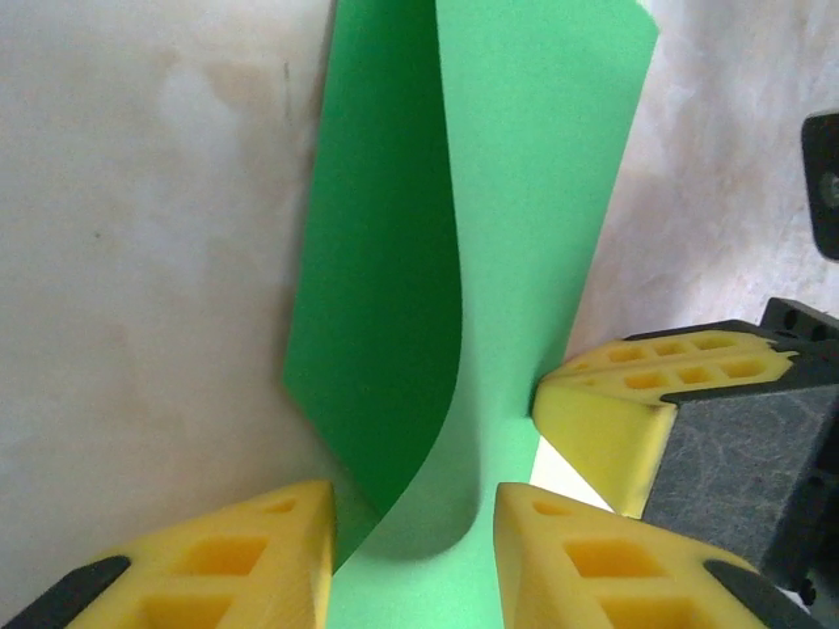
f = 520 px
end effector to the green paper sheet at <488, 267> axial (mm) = 46
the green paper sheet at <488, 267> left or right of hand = right
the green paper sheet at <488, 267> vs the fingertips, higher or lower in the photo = higher
